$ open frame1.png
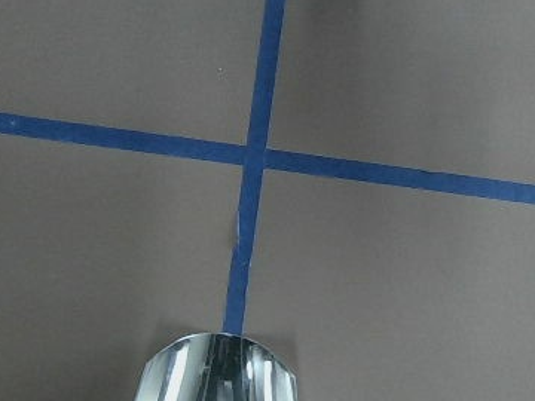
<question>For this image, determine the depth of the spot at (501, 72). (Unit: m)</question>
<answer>0.354m</answer>
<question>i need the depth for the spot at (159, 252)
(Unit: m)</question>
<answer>0.343m</answer>
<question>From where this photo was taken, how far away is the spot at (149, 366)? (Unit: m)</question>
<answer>0.328m</answer>
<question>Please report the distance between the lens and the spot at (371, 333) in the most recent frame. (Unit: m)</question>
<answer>0.345m</answer>
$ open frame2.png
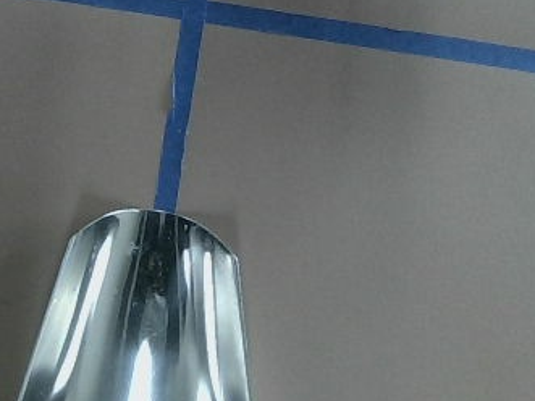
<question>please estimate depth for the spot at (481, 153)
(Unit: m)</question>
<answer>0.347m</answer>
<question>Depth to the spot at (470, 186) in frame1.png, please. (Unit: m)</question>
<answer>0.350m</answer>
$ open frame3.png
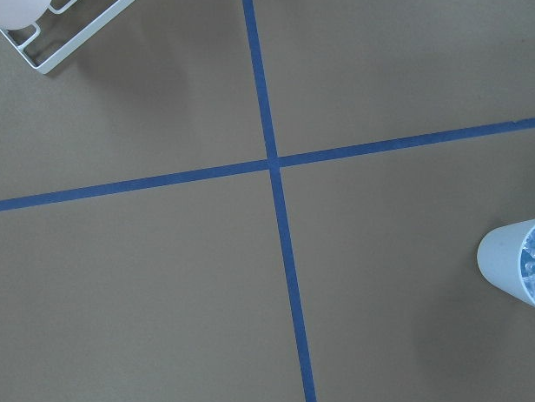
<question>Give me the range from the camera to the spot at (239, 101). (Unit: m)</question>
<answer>0.388m</answer>
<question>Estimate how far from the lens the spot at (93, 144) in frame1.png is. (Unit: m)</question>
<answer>0.345m</answer>
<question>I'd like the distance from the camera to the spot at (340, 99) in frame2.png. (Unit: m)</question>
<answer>0.335m</answer>
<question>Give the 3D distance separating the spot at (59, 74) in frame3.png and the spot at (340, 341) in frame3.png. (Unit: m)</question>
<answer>0.369m</answer>
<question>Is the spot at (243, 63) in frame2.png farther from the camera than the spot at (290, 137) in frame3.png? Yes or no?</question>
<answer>no</answer>
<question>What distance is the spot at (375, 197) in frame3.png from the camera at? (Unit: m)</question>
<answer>0.382m</answer>
